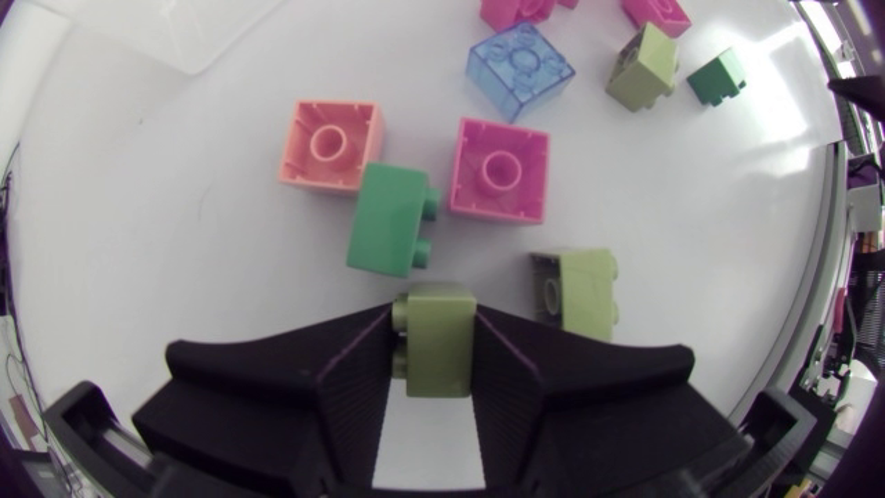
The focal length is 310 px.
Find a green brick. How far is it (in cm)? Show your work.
Pixel: (392, 219)
Edge pixels: (384, 272), (404, 169)
Apparent size = √((404 − 384)² + (272 − 169)²) = 105 px
True size ≈ 3.0 cm
Depth = focal length × true size / apparent size = 310 × 3.0 / 105 = 8.9 cm
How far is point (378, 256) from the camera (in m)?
0.09
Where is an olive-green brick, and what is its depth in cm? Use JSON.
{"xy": [443, 367], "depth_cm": 8.6}
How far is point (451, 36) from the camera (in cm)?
12.5
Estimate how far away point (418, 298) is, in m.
0.09
